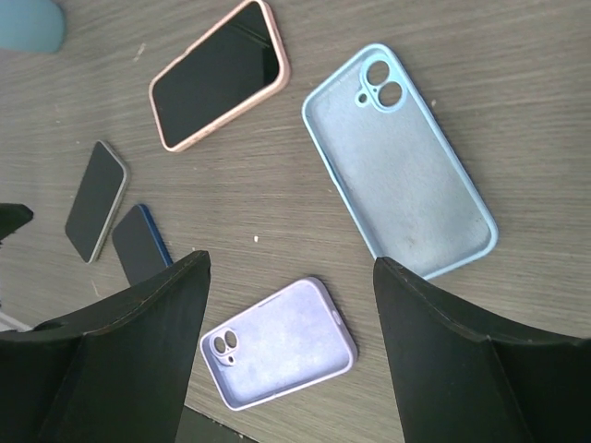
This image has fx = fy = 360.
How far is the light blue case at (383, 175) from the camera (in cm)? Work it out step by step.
True span ~ 7.6 cm
Edge pixels: (344, 199), (445, 139)
Span in pixels = sqrt((445 - 344)**2 + (199 - 139)**2) = 117 px
Distance = focal length * true span / span in pixels = 360 * 7.6 / 117 = 23.4 cm
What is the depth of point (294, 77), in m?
0.279
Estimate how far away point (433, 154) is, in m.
0.225
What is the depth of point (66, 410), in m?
0.063
